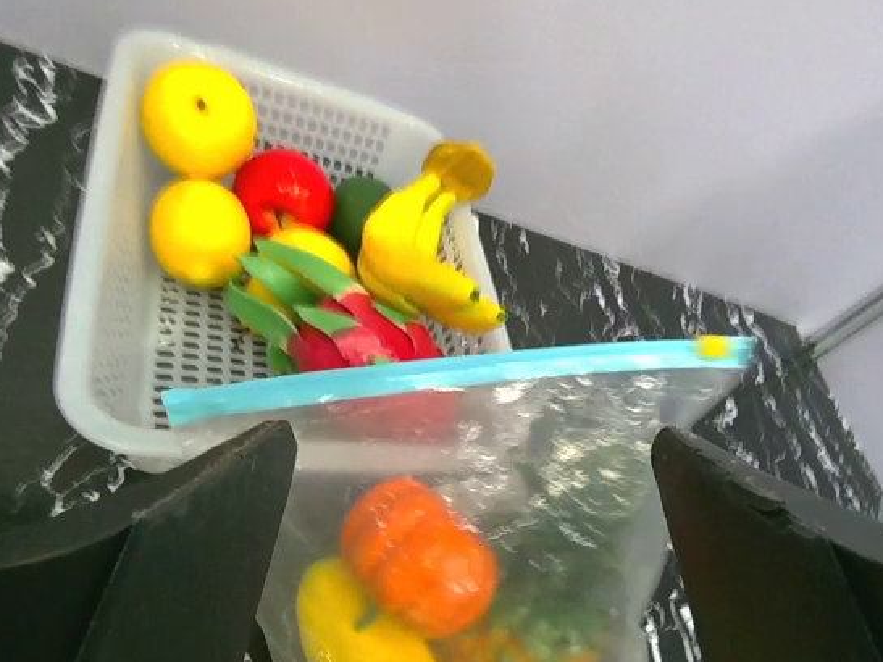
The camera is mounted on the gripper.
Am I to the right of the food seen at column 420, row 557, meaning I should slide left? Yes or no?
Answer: Yes
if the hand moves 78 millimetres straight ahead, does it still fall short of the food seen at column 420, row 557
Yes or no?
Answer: No
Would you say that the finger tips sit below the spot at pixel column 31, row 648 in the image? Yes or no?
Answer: No
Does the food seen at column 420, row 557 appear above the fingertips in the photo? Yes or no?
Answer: No
